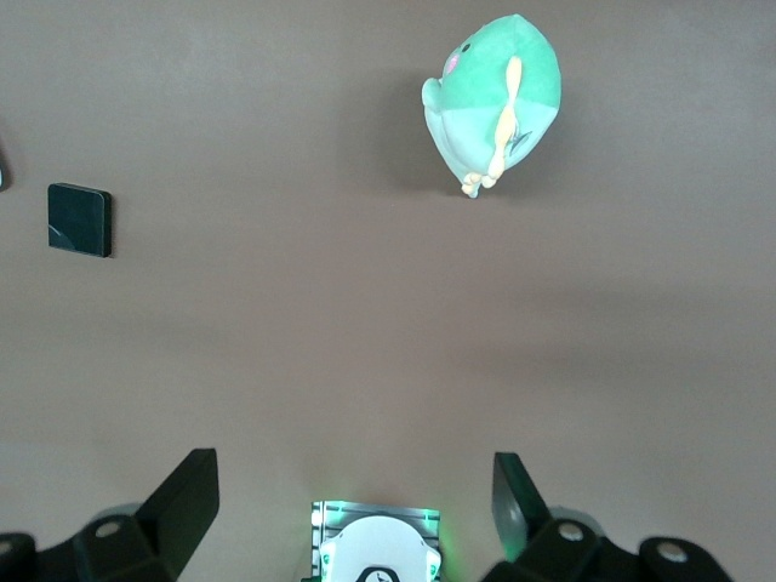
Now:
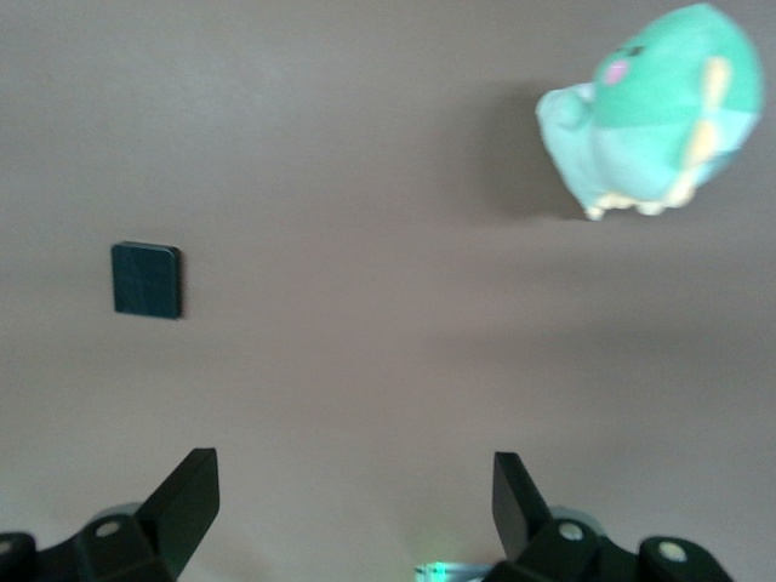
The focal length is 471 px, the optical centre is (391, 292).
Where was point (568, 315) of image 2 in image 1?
[449, 281]
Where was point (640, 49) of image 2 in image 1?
[468, 46]
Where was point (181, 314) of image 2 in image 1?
[110, 254]
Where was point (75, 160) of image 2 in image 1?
[19, 105]
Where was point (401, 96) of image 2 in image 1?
[310, 74]
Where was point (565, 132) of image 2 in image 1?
[434, 115]
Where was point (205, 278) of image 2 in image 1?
[133, 222]
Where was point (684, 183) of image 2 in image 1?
[497, 158]
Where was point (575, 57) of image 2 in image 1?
hidden
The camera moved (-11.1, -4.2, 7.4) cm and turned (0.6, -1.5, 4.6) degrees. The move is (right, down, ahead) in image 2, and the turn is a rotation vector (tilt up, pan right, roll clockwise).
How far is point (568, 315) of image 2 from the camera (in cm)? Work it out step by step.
In image 1: (449, 281)
Lens distortion: small
Corrected for the turn = (449, 281) rotated by (-0.6, 1.5, -4.6) degrees = (461, 281)
Disparity in x = 461 - 568 = -107 px
Pixels from centre = 461 - 391 = 70 px
Depth = (focal length * move right - pixels from centre * move ahead) / disparity = (471 * (-11.1) - 70 * 7.4) / (-107) = (-5228.1 - 518) / (-107) = -5746.1 / (-107) = 53.7 cm
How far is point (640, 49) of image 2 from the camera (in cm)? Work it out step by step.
In image 1: (468, 46)
Lens distortion: small
Corrected for the turn = (468, 46) rotated by (-0.6, 1.5, -4.6) degrees = (460, 45)
Disparity in x = 460 - 640 = -180 px
Pixels from centre = 460 - 391 = 69 px
Depth = (focal length * move right - pixels from centre * move ahead) / disparity = (471 * (-11.1) - 69 * 7.4) / (-180) = (-5228.1 - 510.6) / (-180) = -5738.7 / (-180) = 31.9 cm
